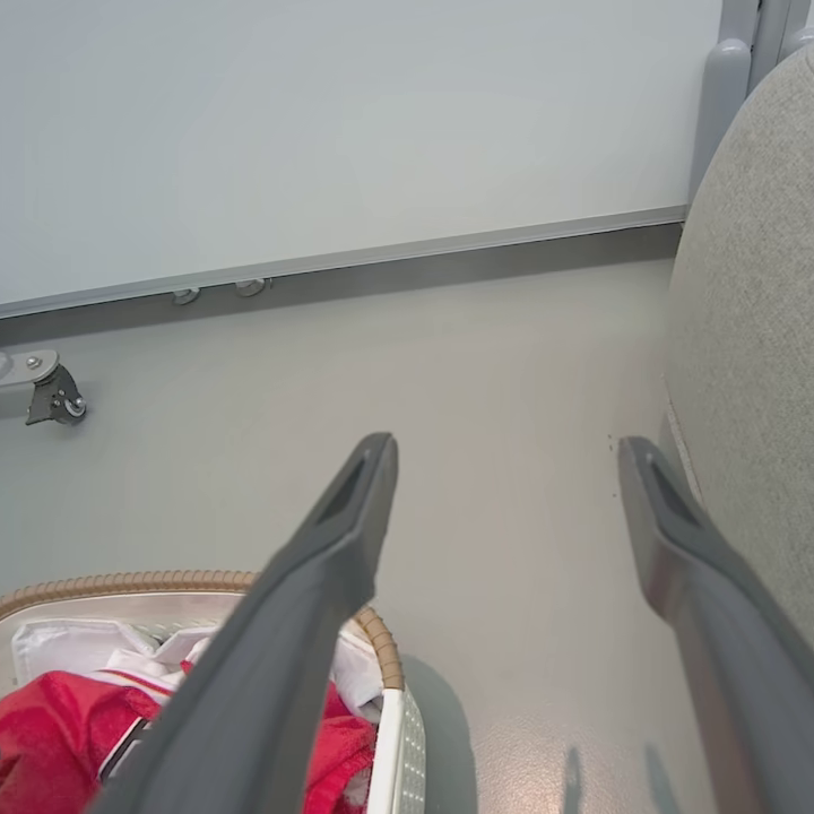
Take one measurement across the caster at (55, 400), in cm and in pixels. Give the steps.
Physical size: about 6.0 cm
Opposite edges: (55, 420), (57, 365)
Size in the image = sqrt((57 - 55)^2 + (420 - 365)^2) = 55 px
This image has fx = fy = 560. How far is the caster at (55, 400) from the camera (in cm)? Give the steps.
Depth = focal length * physical size / size in the image = 560 * 6.0 / 55 = 61.1 cm
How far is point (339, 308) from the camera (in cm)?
68.2
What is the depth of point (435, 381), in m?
0.58
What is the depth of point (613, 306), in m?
0.61
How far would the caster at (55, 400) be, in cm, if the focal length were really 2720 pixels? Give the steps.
Depth = focal length * physical size / size in the image = 2720 * 6.0 / 55 = 296.7 cm
